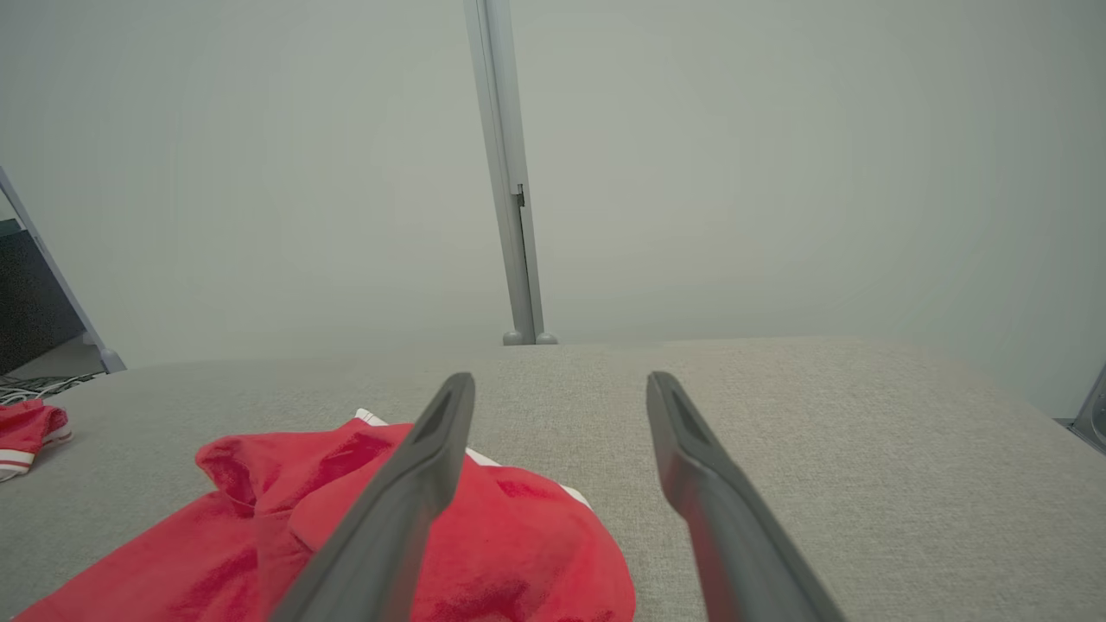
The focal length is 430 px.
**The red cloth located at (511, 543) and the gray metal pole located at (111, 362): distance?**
Roughly 126.3 cm

